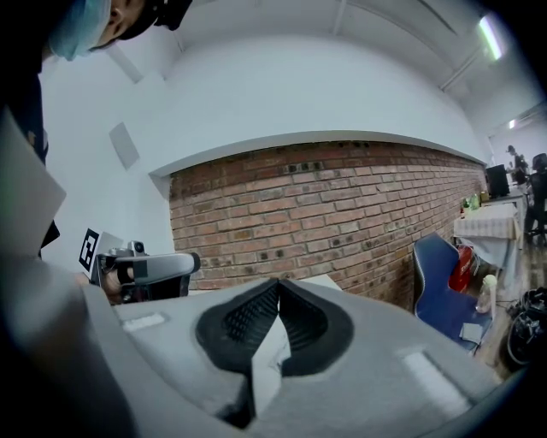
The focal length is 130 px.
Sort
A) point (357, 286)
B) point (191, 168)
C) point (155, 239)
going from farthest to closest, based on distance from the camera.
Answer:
point (191, 168), point (357, 286), point (155, 239)

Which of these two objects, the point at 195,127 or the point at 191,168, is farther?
the point at 191,168

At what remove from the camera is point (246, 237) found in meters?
0.630

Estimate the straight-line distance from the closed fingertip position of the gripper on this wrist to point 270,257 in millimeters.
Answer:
536

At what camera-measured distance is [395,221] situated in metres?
0.634

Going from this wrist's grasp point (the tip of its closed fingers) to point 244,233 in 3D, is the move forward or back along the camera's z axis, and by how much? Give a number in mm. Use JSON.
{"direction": "forward", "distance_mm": 525}

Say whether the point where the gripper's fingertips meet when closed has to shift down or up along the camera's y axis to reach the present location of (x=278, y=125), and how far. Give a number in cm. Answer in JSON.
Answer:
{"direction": "up", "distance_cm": 46.5}

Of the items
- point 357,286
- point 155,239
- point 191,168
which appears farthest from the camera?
point 191,168

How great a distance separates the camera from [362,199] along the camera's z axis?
2.118 ft

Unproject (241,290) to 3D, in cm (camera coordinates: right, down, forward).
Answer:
(-2.4, 5.2, 8.2)

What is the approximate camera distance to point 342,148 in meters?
0.670

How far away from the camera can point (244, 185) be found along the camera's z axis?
654 millimetres

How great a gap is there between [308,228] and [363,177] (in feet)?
1.478

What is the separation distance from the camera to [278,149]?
0.668 meters

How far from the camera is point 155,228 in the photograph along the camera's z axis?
0.532m

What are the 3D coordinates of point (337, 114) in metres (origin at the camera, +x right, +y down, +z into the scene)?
(0.311, -0.522, 0.528)

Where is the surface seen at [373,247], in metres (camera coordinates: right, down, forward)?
(0.550, 0.178, 0.621)

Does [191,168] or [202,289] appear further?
[191,168]

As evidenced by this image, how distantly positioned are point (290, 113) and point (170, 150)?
24.66 inches

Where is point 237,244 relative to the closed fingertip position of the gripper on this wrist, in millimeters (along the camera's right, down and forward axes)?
(-189, 88, 521)

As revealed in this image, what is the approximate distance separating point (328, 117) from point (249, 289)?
2.458 feet

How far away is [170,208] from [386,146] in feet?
4.795

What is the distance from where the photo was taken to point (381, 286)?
601 mm

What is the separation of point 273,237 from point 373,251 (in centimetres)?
57.6

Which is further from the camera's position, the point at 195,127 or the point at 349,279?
the point at 349,279

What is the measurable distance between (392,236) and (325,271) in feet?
1.580

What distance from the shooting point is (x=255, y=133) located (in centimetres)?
51.6
